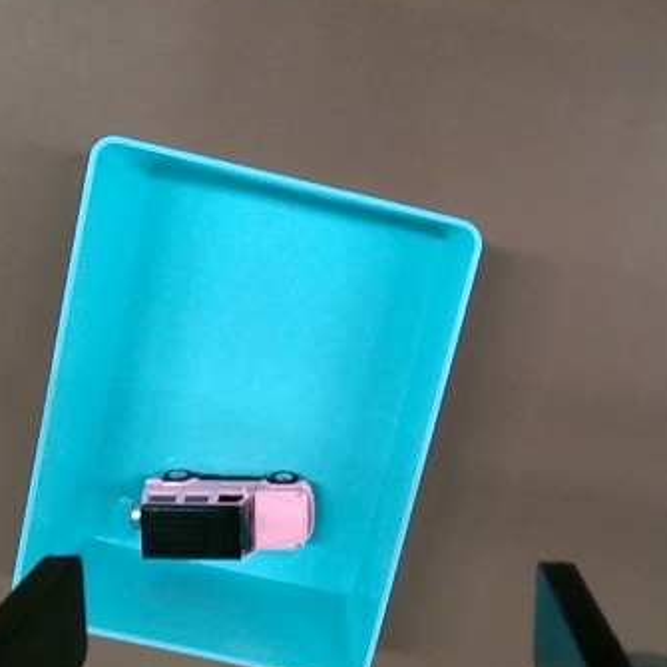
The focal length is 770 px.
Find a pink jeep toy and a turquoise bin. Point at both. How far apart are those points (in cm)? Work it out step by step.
Pink jeep toy: at (192, 514), depth ≈ 53.9 cm
Turquoise bin: at (263, 323), depth ≈ 57.3 cm
Difference across the image ≈ 14.1 cm
Depth difference = 57.3 − 53.9 = 3.4 cm
Distance = √(difference across the image² + depth difference²) = √(14.1² + 3.4²) = 14.5 cm
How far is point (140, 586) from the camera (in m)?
0.55
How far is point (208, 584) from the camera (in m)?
0.57
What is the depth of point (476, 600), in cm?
60.8
